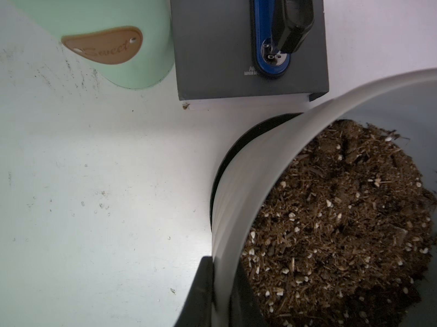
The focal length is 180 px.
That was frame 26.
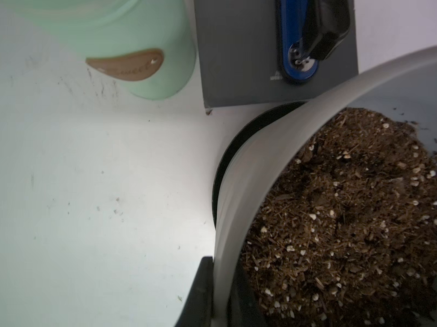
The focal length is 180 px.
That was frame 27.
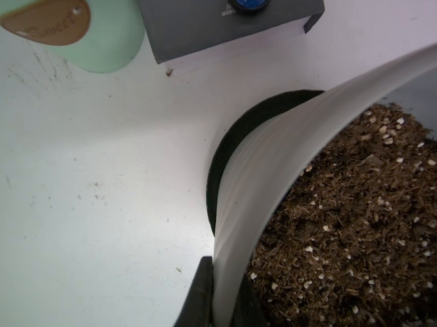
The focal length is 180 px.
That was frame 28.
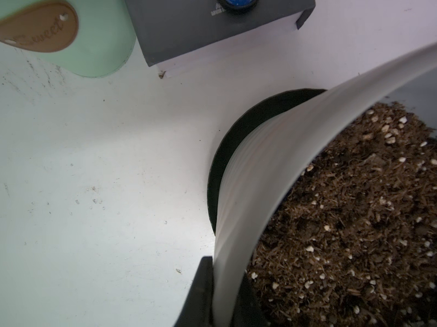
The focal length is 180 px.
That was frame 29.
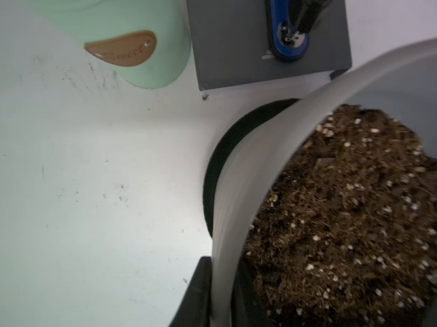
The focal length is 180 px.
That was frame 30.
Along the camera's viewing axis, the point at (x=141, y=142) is 24.6 centimeters out.
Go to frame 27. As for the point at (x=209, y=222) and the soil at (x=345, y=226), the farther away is the point at (x=209, y=222).
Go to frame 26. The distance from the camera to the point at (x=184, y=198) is 23.9 centimeters.
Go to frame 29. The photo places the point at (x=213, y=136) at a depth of 22.5 centimeters.
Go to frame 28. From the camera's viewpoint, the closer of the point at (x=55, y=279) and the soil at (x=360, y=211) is the soil at (x=360, y=211).
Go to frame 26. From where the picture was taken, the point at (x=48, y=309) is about 23.4 centimeters away.
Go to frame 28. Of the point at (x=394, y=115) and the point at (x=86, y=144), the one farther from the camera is the point at (x=86, y=144).
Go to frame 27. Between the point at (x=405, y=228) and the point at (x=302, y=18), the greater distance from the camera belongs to the point at (x=302, y=18).
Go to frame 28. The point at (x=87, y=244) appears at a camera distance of 24.4 centimeters.
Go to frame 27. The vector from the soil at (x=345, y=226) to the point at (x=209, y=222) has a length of 15.5 centimeters.
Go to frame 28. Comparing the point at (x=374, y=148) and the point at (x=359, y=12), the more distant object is the point at (x=359, y=12).
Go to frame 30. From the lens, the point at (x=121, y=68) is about 18.2 centimeters away.
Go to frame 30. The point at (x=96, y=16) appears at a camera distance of 11.8 centimeters.
